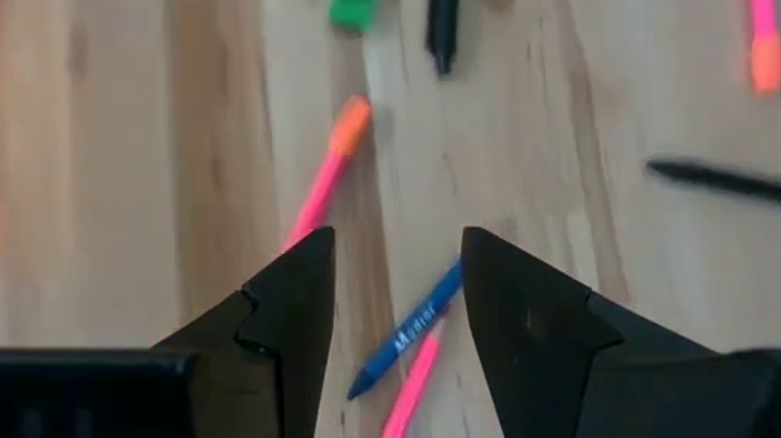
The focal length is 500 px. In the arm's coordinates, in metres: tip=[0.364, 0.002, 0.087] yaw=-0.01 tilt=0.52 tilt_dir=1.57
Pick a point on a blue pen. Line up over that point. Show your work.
Blue pen: at (417, 323)
Spot straight below the gripper: (387, 252)
Gap right in the image ≈ 0.012 m
Gap up in the image ≈ -0.029 m
Image right, in the arm's axes = (cos(yaw), sin(yaw)) = (cos(-0.01), sin(-0.01)) = (1.000, -0.010)
Image up, in the arm's axes = (-sin(yaw), cos(yaw)) = (0.010, 1.000)
Move = gap right · image right + gap up · image up = 0.012 · (1.000, -0.010) + (-0.029) · (0.010, 1.000) = (0.012, -0.029) m
Goal = tip + move = (0.364, 0.002) + (0.012, -0.029) = (0.376, -0.027) m
Distance to move = √(0.012² + (-0.029)²) = 0.031 m
Lined up already (within 0.02 m)? 0.031 ≥ 0.02, so no
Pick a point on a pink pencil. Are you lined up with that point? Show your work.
Pink pencil: at (411, 394)
Spot straight below the gripper: (387, 252)
Gap right in the image ≈ 0.010 m
Gap up in the image ≈ -0.057 m
Image right, in the arm's axes = (cos(yaw), sin(yaw)) = (cos(-0.01), sin(-0.01)) = (1.000, -0.010)
Image up, in the arm's axes = (-sin(yaw), cos(yaw)) = (0.010, 1.000)
Move = gap right · image right + gap up · image up = 0.010 · (1.000, -0.010) + (-0.057) · (0.010, 1.000) = (0.009, -0.057) m
Goal = tip + move = (0.364, 0.002) + (0.009, -0.057) = (0.373, -0.055) m
Distance to move = √(0.009² + (-0.057)²) = 0.058 m
Lined up (within 0.02 m)? 0.058 ≥ 0.02, so no
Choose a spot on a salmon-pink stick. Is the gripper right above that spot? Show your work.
Salmon-pink stick: at (766, 36)
Spot straight below the gripper: (387, 252)
Gap right in the image ≈ 0.175 m
Gap up in the image ≈ 0.097 m
Image right, in the arm's axes = (cos(yaw), sin(yaw)) = (cos(-0.01), sin(-0.01)) = (1.000, -0.010)
Image up, in the arm's axes = (-sin(yaw), cos(yaw)) = (0.010, 1.000)
Move = gap right · image right + gap up · image up = 0.175 · (1.000, -0.010) + 0.097 · (0.010, 1.000) = (0.176, 0.095) m
Goal = tip + move = (0.364, 0.002) + (0.176, 0.095) = (0.540, 0.097) m
Distance to move = √(0.176² + 0.095²) = 0.200 m
Lined up (within 0.02 m)? 0.200 ≥ 0.02, so no
